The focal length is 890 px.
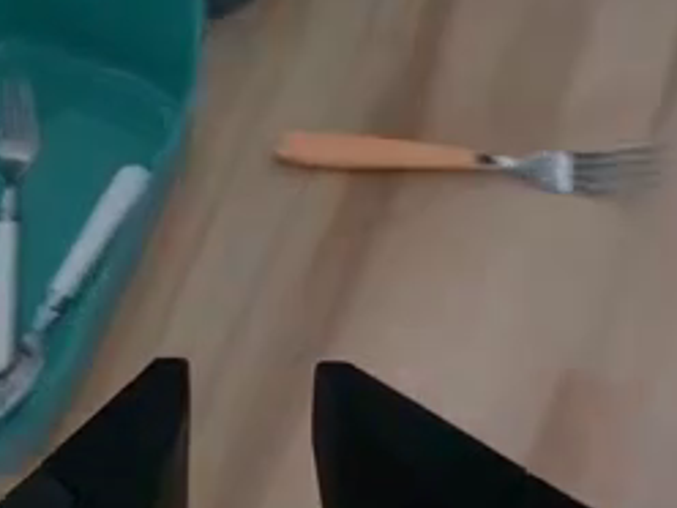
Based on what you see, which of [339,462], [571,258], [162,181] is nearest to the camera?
[339,462]

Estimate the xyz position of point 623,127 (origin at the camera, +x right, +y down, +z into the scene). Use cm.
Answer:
(15.2, -6.9, 51.6)

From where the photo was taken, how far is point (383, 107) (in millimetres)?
514

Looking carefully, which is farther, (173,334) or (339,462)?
(173,334)

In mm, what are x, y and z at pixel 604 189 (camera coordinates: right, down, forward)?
(139, -34, 503)

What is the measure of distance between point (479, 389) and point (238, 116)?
0.20 m

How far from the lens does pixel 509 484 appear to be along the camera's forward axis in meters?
0.08

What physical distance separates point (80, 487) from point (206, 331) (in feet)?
1.32

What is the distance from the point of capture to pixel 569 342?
0.48 m

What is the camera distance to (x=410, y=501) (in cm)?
7.6

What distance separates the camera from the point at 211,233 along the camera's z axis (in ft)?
1.59

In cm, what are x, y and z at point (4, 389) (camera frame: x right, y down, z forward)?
(-17.7, 7.2, 44.5)

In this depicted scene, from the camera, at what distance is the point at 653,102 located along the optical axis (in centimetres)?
52.2

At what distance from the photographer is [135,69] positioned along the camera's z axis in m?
0.50

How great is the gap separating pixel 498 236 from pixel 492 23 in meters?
0.13

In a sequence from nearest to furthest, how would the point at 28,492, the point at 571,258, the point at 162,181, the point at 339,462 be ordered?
the point at 28,492
the point at 339,462
the point at 162,181
the point at 571,258

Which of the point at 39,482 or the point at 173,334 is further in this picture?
the point at 173,334

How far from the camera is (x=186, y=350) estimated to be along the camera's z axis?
0.46 m

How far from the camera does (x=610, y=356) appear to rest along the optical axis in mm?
474

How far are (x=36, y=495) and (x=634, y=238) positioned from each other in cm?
46.4

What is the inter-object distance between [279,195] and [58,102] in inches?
5.63

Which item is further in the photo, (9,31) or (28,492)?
(9,31)
